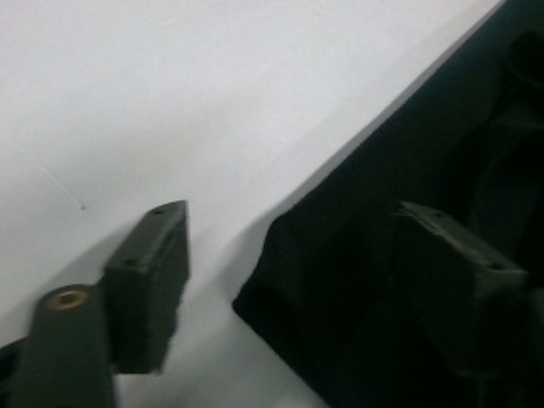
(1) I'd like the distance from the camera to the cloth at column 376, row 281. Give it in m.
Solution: 0.101 m
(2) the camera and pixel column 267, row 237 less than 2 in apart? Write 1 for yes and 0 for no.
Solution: 0
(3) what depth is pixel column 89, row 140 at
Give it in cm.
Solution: 11.8 cm
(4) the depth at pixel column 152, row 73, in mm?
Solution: 139 mm
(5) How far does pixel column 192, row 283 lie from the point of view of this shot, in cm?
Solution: 10.7 cm
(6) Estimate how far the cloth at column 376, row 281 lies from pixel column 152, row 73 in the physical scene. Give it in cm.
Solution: 10.9 cm
